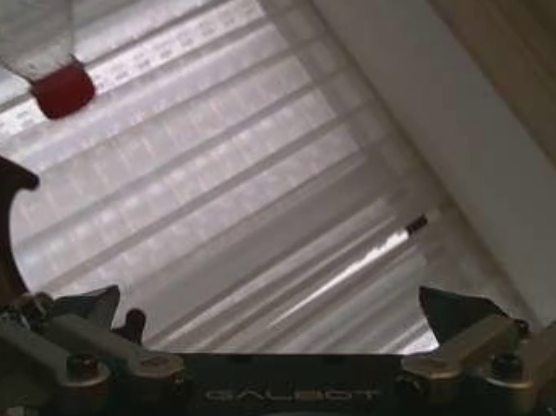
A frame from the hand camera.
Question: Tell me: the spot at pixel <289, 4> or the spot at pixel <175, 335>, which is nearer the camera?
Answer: spot at pixel <175, 335>

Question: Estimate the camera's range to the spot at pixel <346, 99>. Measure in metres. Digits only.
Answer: 2.16

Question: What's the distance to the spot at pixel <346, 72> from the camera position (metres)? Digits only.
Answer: 2.17

